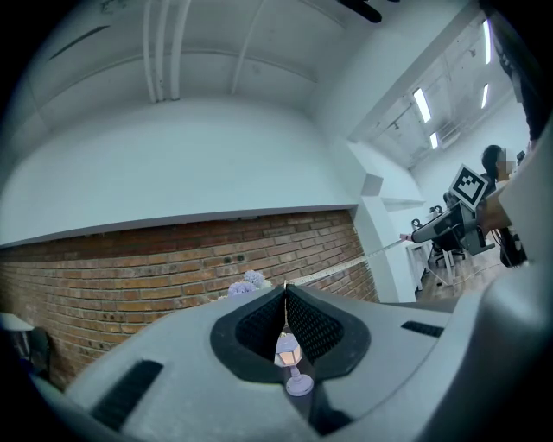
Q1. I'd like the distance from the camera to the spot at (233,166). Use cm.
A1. 74.1 centimeters or so.

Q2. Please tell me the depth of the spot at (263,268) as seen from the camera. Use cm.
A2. About 70.8 centimeters from the camera.

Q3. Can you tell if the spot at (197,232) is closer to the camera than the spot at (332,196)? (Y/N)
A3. Y.

